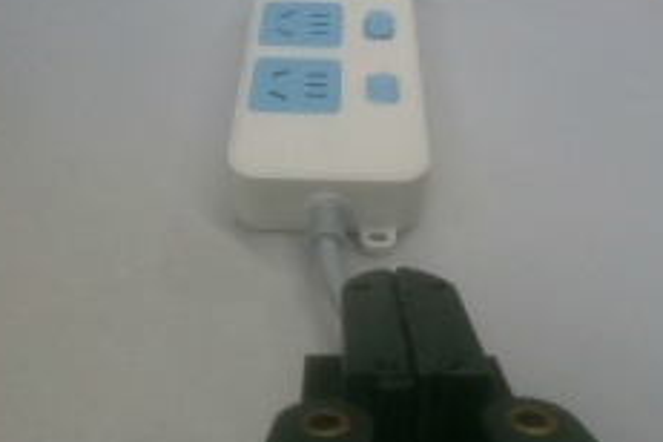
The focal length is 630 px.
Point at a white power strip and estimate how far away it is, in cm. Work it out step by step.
Pixel: (328, 142)
Edges: (239, 99), (420, 99)
Span in the image = 420 - 239 = 181 px
True span ≈ 6.9 cm
Depth = focal length * true span / span in the image = 630 * 6.9 / 181 = 24.0 cm
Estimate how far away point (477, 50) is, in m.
0.306
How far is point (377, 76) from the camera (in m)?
0.244
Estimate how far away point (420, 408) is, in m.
0.080
